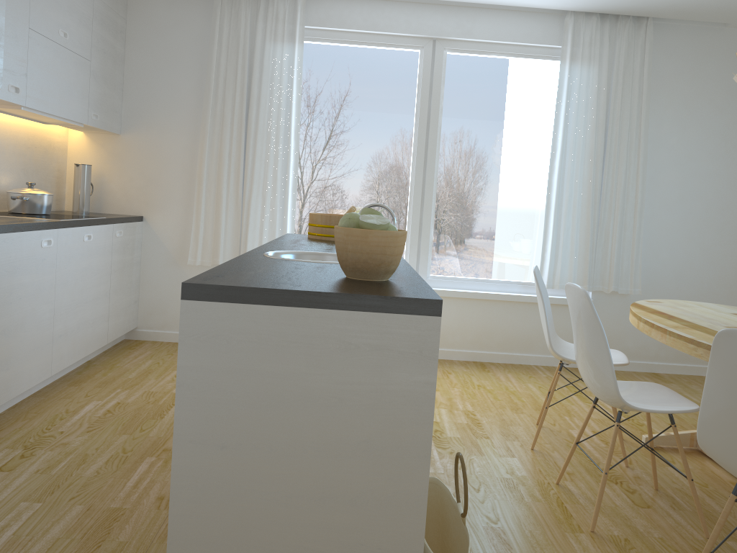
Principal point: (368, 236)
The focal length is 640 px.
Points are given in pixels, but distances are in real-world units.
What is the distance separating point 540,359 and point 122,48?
13.0 feet

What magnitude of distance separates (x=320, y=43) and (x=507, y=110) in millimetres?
1539

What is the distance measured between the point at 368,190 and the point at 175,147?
4.92 ft

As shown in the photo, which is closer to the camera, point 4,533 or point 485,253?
point 4,533

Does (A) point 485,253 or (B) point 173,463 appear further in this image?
(A) point 485,253

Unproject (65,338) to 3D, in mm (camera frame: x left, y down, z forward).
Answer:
(1727, 583, 3627)

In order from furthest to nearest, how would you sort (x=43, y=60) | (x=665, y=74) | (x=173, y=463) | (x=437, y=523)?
1. (x=665, y=74)
2. (x=43, y=60)
3. (x=437, y=523)
4. (x=173, y=463)

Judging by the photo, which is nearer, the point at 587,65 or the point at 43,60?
the point at 43,60

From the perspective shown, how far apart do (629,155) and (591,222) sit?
1.96 feet

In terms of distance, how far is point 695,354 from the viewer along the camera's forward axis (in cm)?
245

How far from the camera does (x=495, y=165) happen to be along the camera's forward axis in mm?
4985

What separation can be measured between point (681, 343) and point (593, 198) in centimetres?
243

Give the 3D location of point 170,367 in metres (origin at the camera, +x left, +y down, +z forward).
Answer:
(1.30, 0.86, 4.18)

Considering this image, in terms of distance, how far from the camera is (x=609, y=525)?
2.43 meters

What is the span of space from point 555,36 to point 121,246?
11.6ft

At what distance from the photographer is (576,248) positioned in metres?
4.82

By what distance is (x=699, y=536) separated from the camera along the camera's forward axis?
240 cm

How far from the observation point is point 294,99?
4762 mm

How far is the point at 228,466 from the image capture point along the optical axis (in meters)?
1.48

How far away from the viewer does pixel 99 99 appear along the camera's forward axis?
4375 mm

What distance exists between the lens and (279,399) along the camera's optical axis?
58.1 inches

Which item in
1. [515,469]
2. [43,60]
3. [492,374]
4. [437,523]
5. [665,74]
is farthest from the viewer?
[665,74]

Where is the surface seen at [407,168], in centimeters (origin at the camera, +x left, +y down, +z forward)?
(-31, -53, 497)
